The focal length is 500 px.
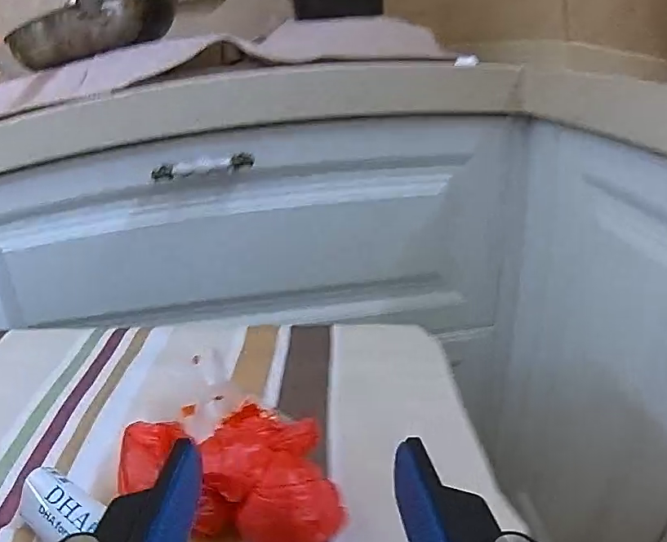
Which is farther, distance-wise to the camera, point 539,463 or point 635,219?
point 539,463

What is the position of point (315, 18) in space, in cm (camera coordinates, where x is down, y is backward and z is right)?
(-42.5, -76.9, -2.4)

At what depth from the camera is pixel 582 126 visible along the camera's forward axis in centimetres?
47.9

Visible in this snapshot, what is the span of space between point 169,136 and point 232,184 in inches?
3.76

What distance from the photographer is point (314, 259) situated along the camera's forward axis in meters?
0.64

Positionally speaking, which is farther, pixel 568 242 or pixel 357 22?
pixel 357 22

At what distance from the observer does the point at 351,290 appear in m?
0.67

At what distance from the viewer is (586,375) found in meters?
0.55

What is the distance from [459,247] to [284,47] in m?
0.37

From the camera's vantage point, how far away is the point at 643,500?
424mm

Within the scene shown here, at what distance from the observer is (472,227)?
2.181ft

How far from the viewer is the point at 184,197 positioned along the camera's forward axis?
1.912ft

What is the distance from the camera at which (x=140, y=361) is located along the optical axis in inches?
12.84

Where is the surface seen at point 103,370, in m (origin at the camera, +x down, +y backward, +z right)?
(0.066, -0.314, -0.157)

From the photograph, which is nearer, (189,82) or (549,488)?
(189,82)

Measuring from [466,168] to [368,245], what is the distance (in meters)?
0.16

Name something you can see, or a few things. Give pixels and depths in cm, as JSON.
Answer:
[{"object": "orange bag", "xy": [279, 494], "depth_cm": 16.8}]

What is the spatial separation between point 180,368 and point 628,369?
444mm
